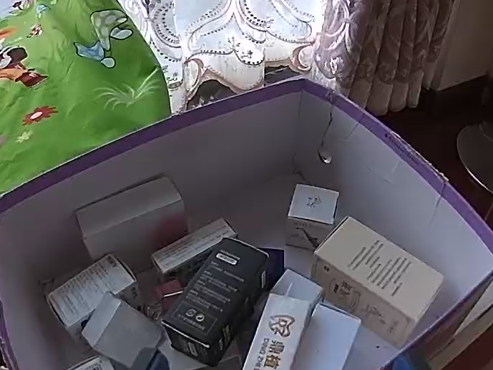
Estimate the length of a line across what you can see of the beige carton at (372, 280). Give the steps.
True size ≈ 9.6 cm
Opposite edges: (319, 245), (423, 314)
Size in pixels = sqrt((423 - 319)^2 + (314 - 245)^2) = 125 px
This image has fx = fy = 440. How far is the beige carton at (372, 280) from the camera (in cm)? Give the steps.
Distance from the camera = focal length * true size / size in pixels = 440 * 9.6 / 125 = 33.8 cm
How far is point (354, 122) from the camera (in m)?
0.363
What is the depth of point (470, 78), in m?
1.419
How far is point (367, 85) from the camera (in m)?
1.130
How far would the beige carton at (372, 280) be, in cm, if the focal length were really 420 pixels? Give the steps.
Distance from the camera = focal length * true size / size in pixels = 420 * 9.6 / 125 = 32.3 cm
